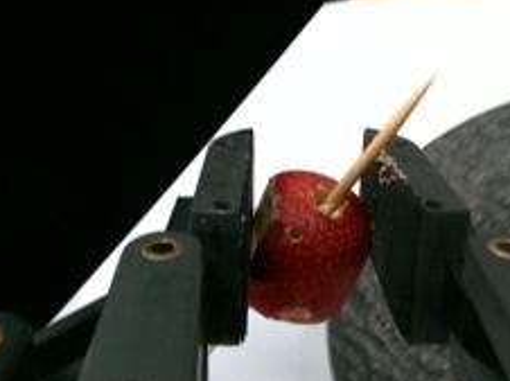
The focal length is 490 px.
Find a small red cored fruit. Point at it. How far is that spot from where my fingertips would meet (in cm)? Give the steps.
Where the fingertips would meet: pixel (313, 168), depth ≈ 11.2 cm
Small red cored fruit: pixel (310, 260), depth ≈ 8.7 cm
Forward = object depth − fingertip depth = 8.7 − 11.2 = -2.5 cm
Right of the fingertips ≈ -0.2 cm
Down from the fingertips ≈ 1.5 cm
Straight-line distance = √(forward² + right² + down²) = √((-2.5)² + (-0.2)² + 1.5²) = 2.9 cm
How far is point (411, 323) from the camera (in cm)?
7.9
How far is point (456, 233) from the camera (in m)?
0.073
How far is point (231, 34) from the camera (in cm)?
109.9
